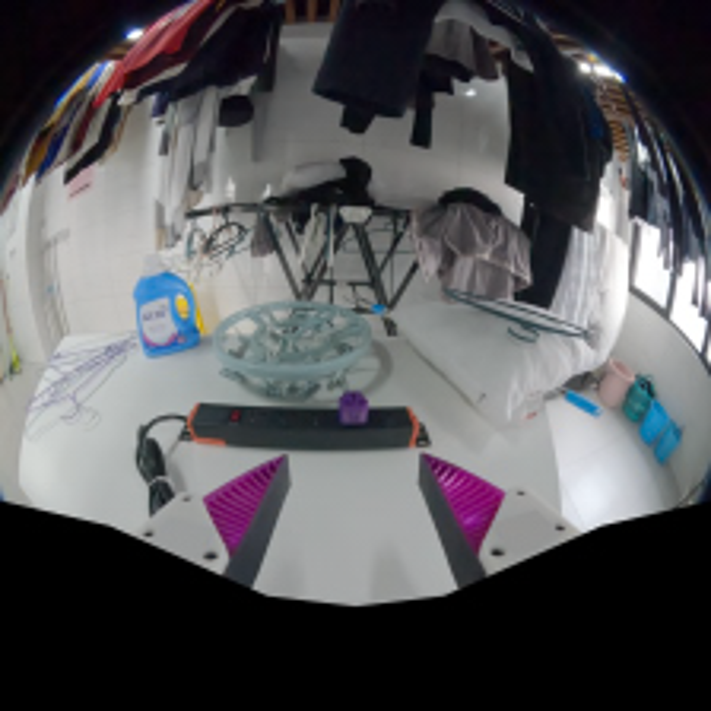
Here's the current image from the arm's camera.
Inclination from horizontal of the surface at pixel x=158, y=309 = 86 degrees
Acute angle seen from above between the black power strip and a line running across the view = 6 degrees
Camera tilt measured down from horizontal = 30 degrees
